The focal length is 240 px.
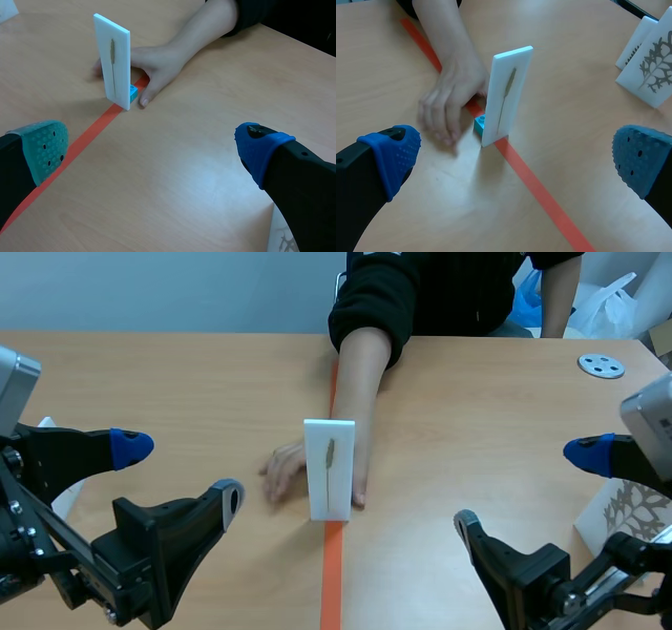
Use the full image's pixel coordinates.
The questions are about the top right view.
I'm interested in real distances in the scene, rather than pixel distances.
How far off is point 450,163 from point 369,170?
23.6 cm

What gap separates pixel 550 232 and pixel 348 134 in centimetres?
28.5

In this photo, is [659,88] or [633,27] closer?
[659,88]

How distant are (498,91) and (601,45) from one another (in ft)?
1.286

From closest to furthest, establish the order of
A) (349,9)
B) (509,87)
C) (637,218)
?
(509,87)
(637,218)
(349,9)

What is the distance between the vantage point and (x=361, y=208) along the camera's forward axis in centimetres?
7.8

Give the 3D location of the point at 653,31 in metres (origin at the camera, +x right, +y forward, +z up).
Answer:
(0.248, 0.407, 0.157)

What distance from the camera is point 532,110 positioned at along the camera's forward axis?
395mm

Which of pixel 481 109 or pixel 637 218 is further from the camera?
pixel 481 109

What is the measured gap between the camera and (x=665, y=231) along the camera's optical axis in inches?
12.20

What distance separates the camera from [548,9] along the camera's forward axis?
613mm

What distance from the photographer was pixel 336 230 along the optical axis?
0.221 feet

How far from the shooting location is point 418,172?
0.299m

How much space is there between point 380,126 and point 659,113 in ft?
1.537

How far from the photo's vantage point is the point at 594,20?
621 mm

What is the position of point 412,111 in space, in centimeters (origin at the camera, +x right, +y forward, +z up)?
(-13.4, 35.2, 2.1)

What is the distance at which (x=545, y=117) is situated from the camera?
0.390 m
